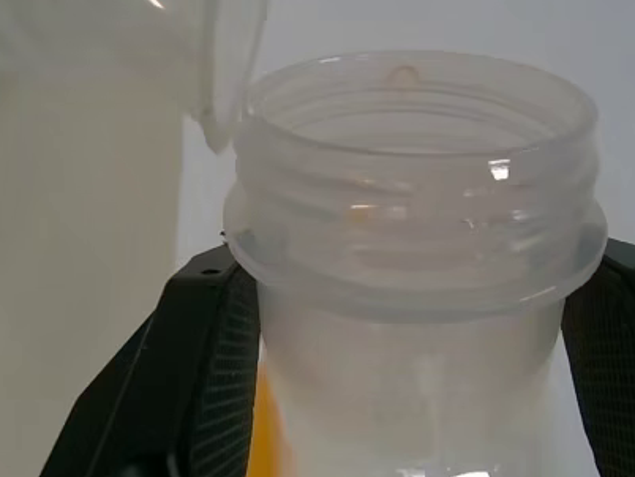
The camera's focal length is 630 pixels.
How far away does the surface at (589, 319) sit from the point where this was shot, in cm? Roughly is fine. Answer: 8 centimetres.
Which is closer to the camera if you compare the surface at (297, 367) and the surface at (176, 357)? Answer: The surface at (176, 357).
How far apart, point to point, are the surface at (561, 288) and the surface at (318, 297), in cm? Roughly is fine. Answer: 3 centimetres.
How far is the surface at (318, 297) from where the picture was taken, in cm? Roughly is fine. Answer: 8 centimetres.
